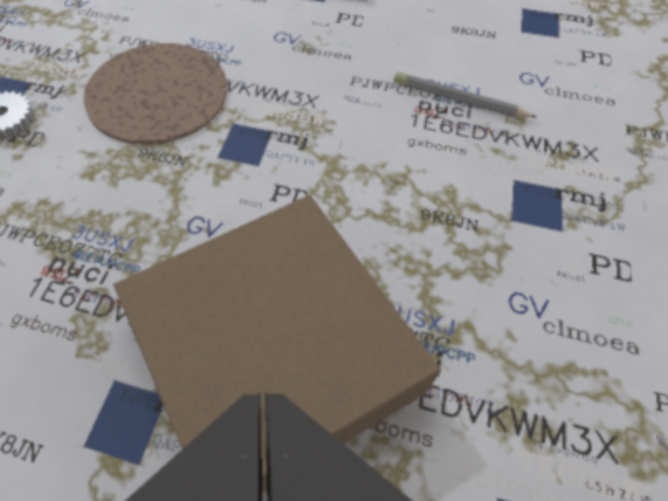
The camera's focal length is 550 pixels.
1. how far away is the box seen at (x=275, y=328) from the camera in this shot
approximately 24.1 centimetres
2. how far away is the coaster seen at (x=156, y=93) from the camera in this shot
approximately 35.1 centimetres
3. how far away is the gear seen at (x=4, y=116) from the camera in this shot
approximately 32.4 centimetres
